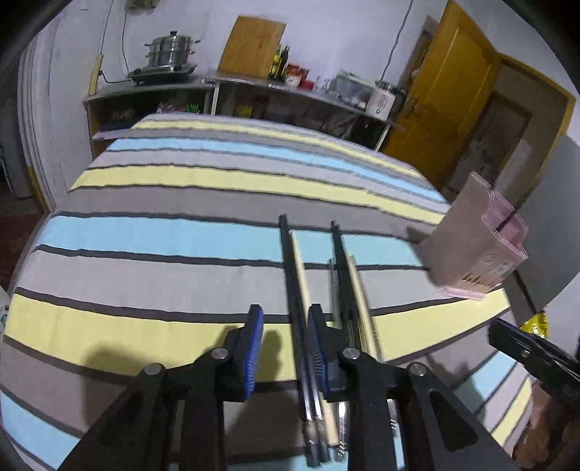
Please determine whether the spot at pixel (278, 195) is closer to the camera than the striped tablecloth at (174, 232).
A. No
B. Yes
A
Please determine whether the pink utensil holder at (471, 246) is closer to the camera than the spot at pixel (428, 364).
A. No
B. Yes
A
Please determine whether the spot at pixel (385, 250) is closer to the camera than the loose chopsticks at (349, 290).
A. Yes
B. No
B
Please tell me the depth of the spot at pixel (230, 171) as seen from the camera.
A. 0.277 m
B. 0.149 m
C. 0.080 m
A
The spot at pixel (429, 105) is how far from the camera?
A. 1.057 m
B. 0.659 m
A
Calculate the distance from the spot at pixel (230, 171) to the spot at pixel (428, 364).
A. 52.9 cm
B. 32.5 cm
B
